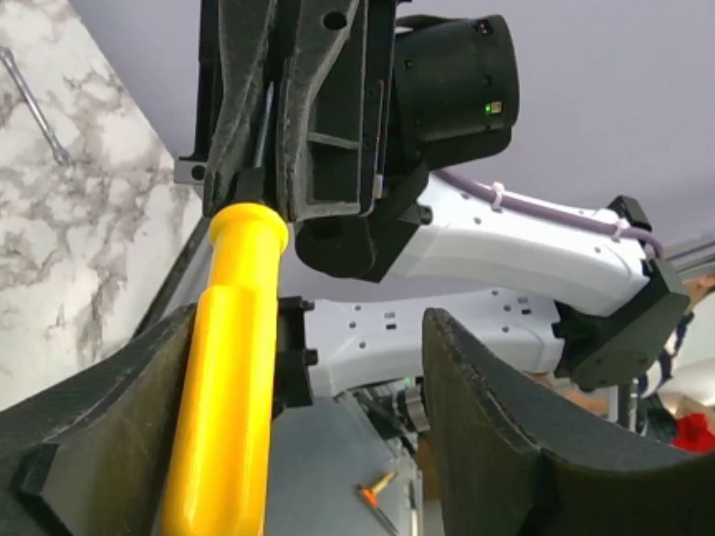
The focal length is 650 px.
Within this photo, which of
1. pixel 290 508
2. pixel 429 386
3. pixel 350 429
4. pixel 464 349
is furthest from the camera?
pixel 350 429

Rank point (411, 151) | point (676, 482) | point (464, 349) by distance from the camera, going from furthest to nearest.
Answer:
point (411, 151) > point (464, 349) > point (676, 482)

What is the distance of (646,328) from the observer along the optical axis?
0.457m

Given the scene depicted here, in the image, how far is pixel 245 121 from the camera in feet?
0.578

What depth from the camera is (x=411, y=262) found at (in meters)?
0.400

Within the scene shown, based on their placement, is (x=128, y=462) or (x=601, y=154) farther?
(x=601, y=154)

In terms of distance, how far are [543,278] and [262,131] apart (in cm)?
30.2

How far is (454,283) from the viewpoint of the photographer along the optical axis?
33.39 inches

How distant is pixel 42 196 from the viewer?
51.2 centimetres

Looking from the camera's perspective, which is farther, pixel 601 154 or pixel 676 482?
pixel 601 154

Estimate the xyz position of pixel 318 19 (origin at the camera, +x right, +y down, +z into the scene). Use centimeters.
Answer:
(-1.3, -8.1, 20.8)

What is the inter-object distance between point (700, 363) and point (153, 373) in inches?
117.81

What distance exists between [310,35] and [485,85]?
0.135 metres

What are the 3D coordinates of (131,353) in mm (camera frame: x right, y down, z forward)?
(-39, 15, 113)

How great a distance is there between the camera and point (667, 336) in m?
0.470

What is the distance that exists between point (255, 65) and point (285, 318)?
1.077 feet

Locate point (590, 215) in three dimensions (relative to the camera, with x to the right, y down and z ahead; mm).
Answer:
(158, -36, 444)

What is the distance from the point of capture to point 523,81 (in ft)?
2.237

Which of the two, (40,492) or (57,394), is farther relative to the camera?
(57,394)

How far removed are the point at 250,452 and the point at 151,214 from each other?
58.0 centimetres

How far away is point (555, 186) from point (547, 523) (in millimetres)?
727

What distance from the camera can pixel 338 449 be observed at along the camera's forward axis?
33.61 inches

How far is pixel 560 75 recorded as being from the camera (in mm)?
676
